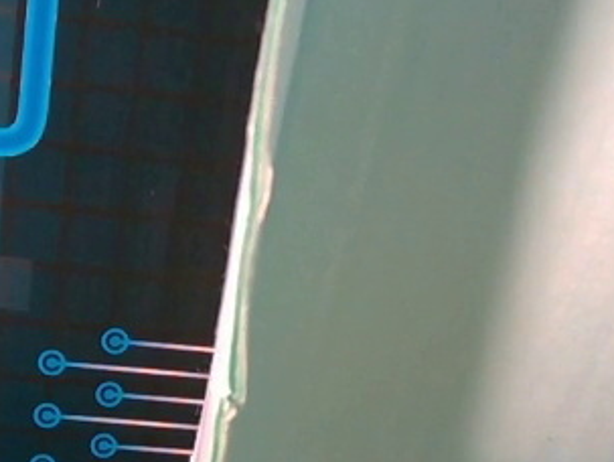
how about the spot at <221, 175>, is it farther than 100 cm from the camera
no
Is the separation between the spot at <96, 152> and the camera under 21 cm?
no
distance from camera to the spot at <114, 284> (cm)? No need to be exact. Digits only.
49
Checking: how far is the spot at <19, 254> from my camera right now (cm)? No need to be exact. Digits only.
47
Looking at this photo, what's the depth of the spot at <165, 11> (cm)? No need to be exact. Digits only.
46
